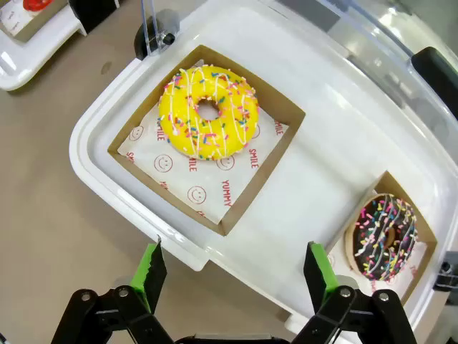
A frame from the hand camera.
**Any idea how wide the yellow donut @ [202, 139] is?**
Measured across, the yellow donut @ [202, 139] comes to 90 mm.

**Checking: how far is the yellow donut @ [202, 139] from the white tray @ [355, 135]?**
A string stretched from the yellow donut @ [202, 139] to the white tray @ [355, 135] would measure 182 mm.

